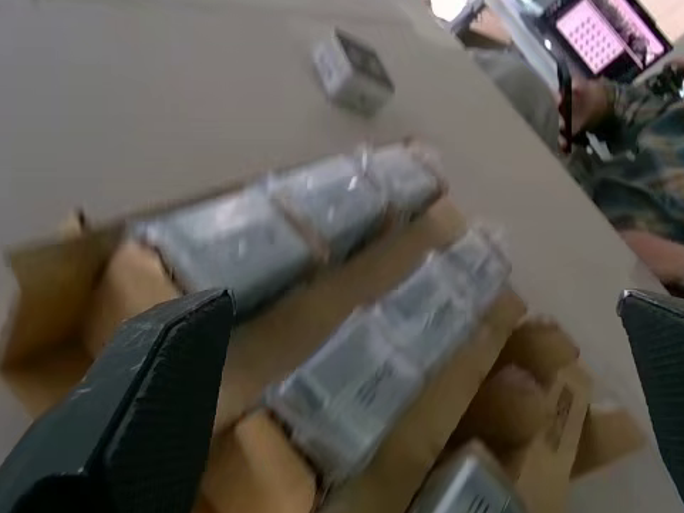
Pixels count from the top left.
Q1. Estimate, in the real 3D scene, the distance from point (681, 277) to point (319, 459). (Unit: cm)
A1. 71.0 cm.

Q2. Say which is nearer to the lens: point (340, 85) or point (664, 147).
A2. Point (340, 85).

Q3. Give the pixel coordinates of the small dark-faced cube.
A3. (351, 70)

